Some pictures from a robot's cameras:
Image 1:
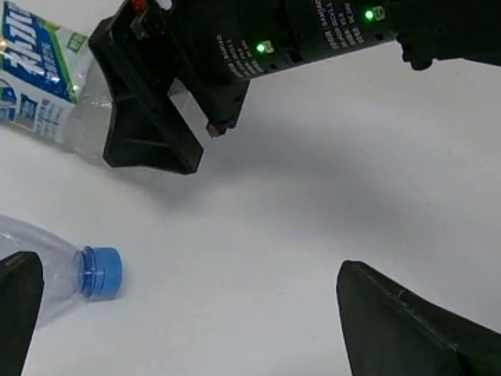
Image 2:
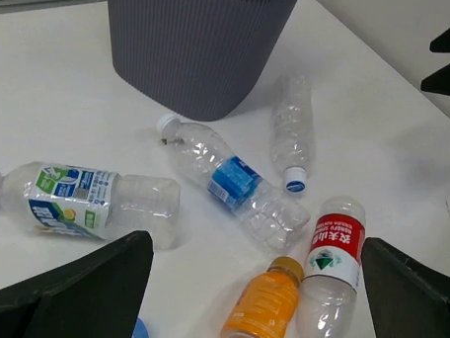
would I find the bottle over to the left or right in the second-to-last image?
left
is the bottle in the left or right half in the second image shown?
right
